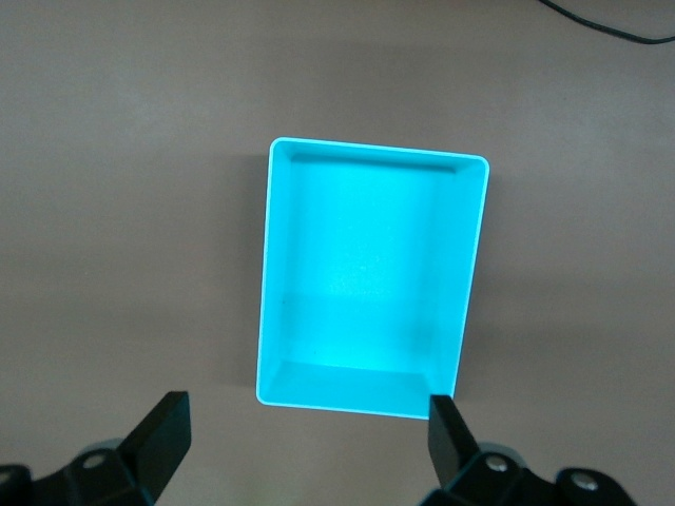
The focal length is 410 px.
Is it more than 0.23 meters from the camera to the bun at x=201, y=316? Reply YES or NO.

bun not found

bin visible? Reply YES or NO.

YES

